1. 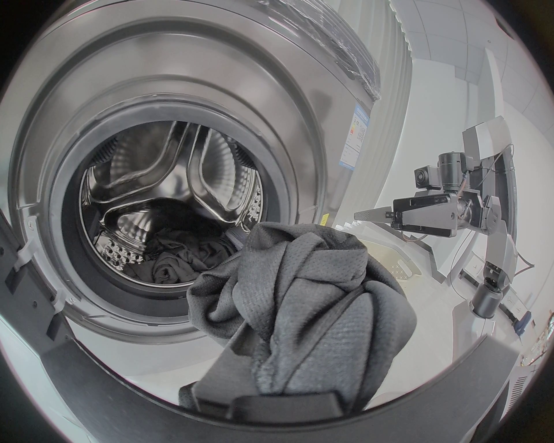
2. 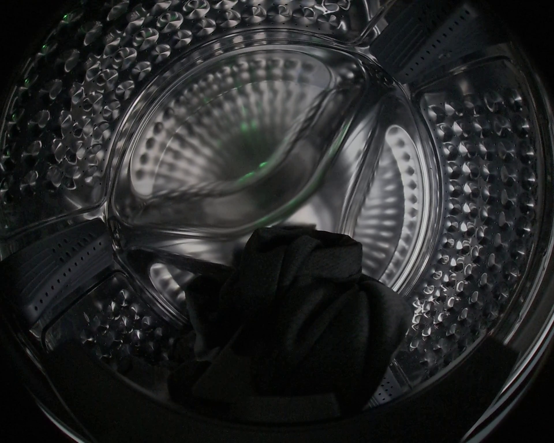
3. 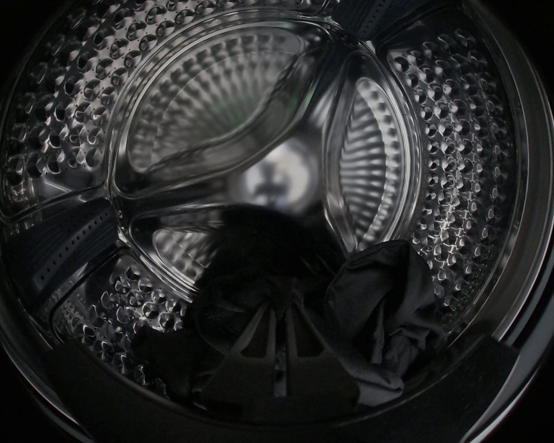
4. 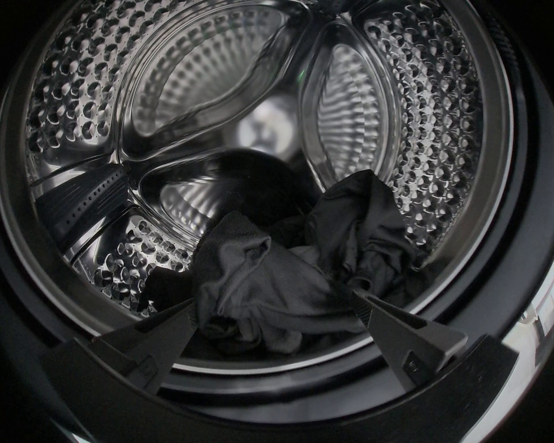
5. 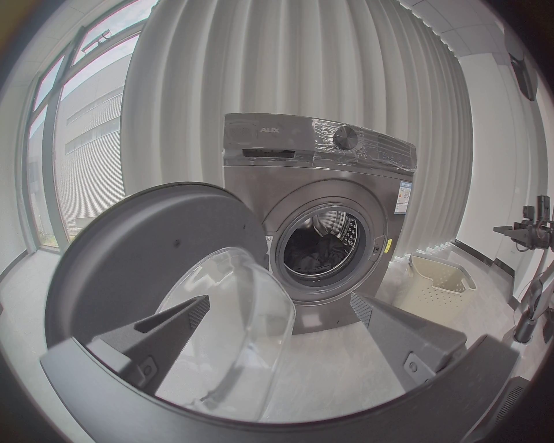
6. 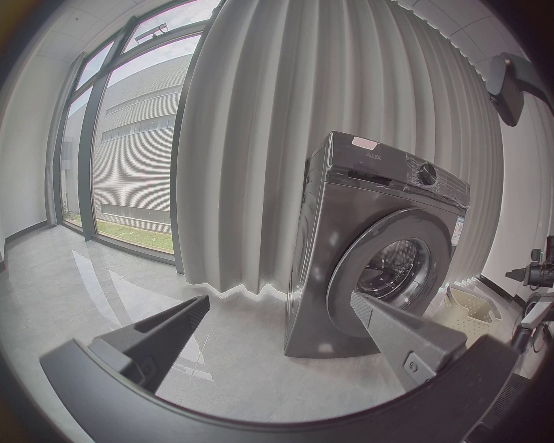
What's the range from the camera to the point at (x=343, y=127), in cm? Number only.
66

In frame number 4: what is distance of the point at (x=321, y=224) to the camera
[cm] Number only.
15

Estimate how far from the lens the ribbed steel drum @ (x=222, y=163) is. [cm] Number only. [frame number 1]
42

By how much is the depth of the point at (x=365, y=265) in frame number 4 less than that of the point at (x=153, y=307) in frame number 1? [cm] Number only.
7

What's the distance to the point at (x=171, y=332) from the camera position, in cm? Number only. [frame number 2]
18

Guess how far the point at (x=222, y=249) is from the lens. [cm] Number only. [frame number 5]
19

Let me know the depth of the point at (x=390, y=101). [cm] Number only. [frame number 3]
18

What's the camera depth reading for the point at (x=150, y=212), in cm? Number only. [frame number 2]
15

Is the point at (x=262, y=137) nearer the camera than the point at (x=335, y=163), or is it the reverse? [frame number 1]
point at (x=262, y=137)

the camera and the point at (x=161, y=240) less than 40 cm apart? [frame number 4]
yes

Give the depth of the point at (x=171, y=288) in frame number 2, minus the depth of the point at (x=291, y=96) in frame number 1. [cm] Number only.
6

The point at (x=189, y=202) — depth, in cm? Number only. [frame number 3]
16

